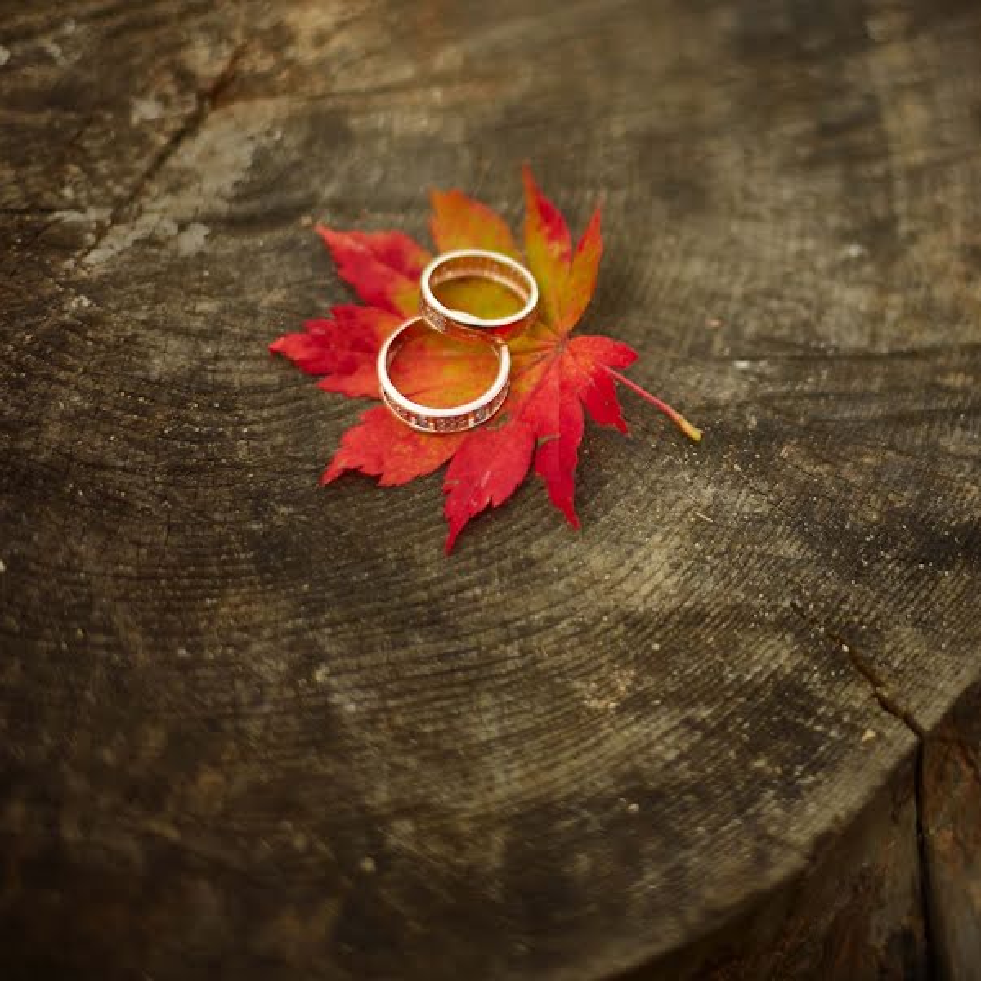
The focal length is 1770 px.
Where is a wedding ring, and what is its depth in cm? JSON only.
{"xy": [452, 412], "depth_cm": 27.1}
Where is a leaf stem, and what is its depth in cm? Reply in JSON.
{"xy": [661, 407], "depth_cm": 27.8}
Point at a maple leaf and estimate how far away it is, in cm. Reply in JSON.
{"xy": [470, 367], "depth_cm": 28.1}
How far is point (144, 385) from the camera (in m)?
0.275
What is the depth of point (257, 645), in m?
0.257
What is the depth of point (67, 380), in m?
0.274
